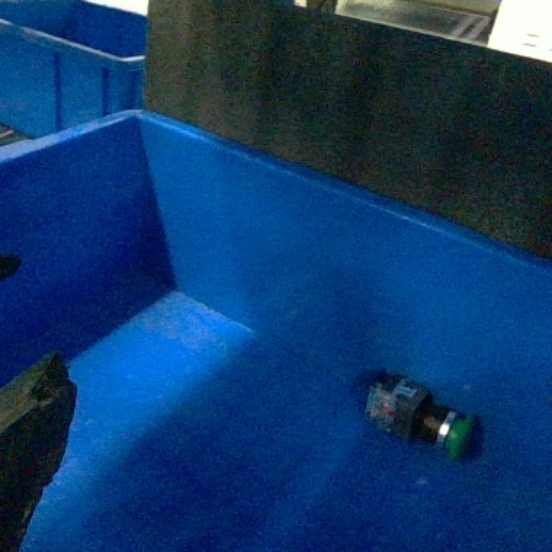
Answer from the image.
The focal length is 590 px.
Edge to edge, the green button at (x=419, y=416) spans 0.037 metres.
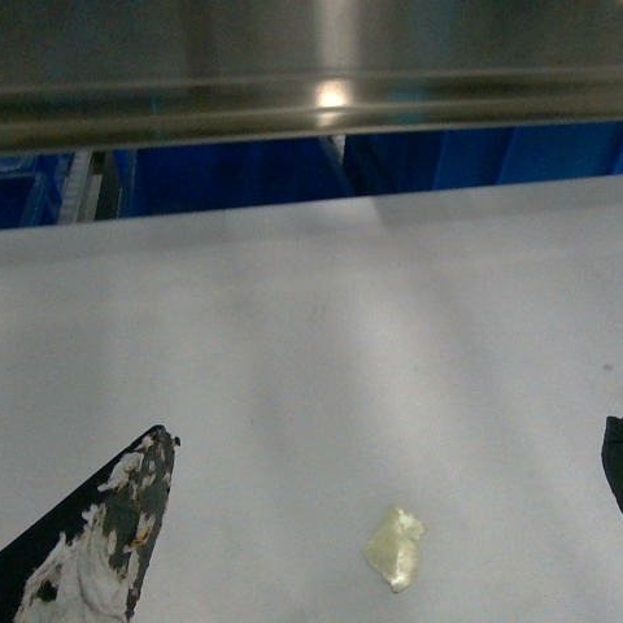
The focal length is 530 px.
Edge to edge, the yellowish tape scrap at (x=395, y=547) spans 0.024 metres.
